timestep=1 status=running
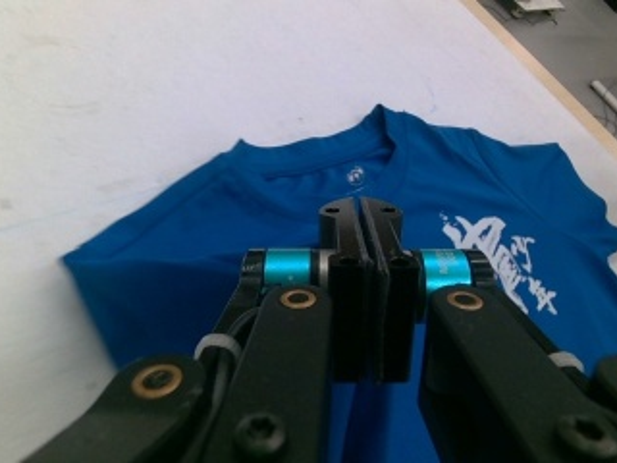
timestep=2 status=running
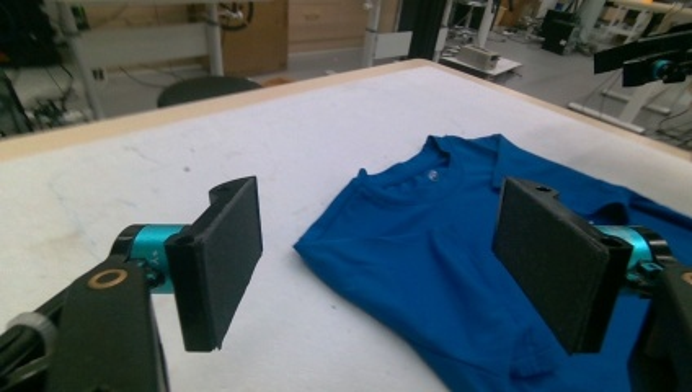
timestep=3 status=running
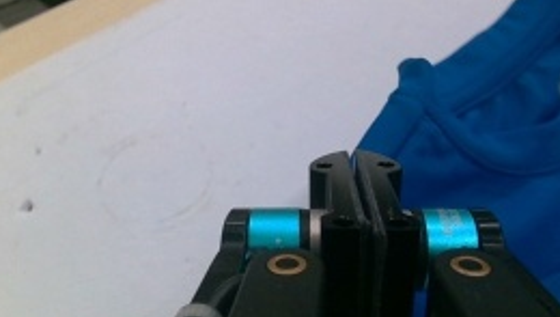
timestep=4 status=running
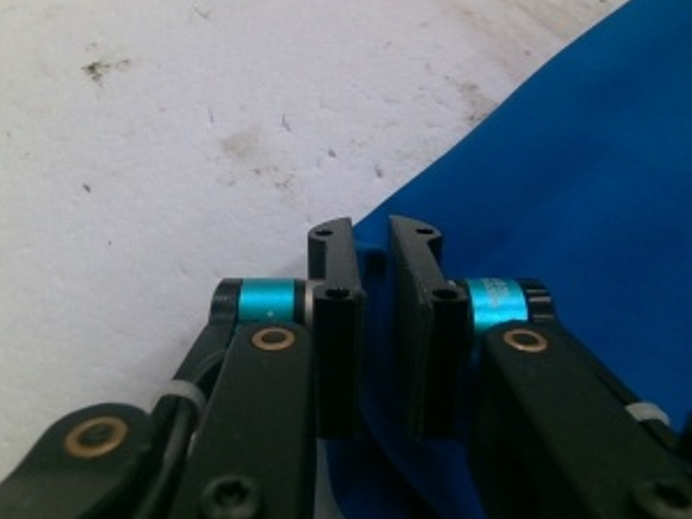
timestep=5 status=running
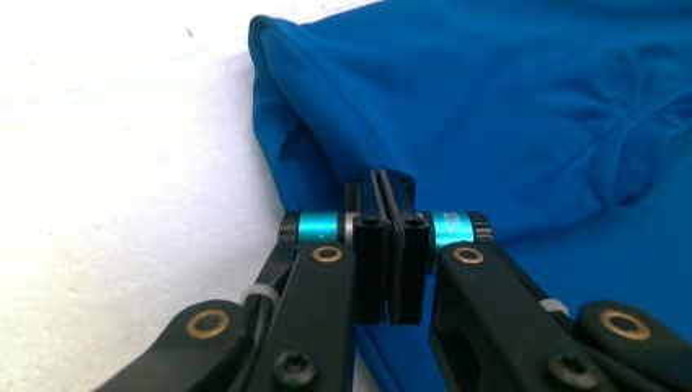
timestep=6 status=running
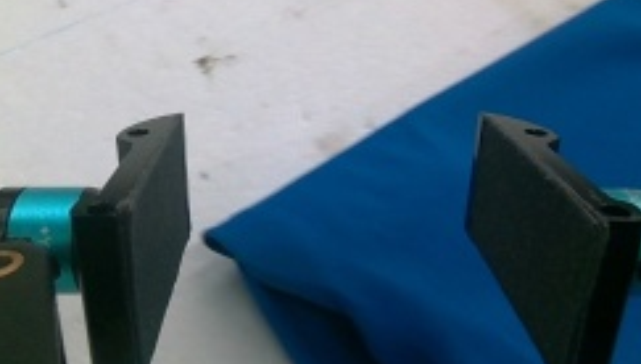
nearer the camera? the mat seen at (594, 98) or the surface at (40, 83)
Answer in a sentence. Of the mat seen at (594, 98) and the surface at (40, 83), the lower depth value goes to the surface at (40, 83).
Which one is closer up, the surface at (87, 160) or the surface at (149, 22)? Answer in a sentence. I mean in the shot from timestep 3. Looking at the surface at (87, 160) and the surface at (149, 22), the camera sits closer to the surface at (87, 160).
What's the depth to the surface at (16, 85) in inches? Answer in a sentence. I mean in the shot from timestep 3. The estimated depth of the surface at (16, 85) from the camera is 10.3 in.
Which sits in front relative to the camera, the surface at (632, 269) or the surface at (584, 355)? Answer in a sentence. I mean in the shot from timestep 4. From the camera's viewpoint, the closer of the surface at (632, 269) and the surface at (584, 355) is the surface at (584, 355).
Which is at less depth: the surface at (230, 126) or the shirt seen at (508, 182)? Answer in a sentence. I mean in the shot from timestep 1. Checking the surface at (230, 126) against the shirt seen at (508, 182), the one with less depth is the surface at (230, 126).
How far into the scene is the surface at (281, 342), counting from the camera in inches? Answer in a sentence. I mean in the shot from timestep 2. Seen from the camera, the surface at (281, 342) lies at a depth of 7.8 in.
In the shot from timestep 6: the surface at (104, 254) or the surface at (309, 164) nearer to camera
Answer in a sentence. Of the surface at (104, 254) and the surface at (309, 164), nearest the camera position is the surface at (104, 254).
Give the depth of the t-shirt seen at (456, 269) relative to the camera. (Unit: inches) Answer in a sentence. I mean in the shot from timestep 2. The z-distance from the camera to the t-shirt seen at (456, 269) is 9.8 in.
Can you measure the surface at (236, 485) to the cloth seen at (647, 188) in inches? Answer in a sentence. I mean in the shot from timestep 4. The surface at (236, 485) and the cloth seen at (647, 188) are 5.5 in apart.
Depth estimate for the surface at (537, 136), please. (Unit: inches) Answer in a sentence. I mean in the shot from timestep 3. Judging by eye, the surface at (537, 136) is 7.7 in from the camera.
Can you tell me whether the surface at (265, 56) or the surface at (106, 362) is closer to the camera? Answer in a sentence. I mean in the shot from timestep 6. For the surface at (265, 56) versus the surface at (106, 362), closer to the camera is the surface at (106, 362).
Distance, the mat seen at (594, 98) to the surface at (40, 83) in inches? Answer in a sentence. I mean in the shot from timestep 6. A string stretched from the mat seen at (594, 98) to the surface at (40, 83) would measure 7.3 in.
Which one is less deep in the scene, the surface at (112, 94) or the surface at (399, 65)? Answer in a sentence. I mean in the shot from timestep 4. Of the surface at (112, 94) and the surface at (399, 65), nearest the camera position is the surface at (112, 94).
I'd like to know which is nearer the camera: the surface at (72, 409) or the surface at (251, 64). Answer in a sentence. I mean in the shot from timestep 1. Comparing how far the surface at (72, 409) and the surface at (251, 64) are from the camera, the nearer is the surface at (72, 409).
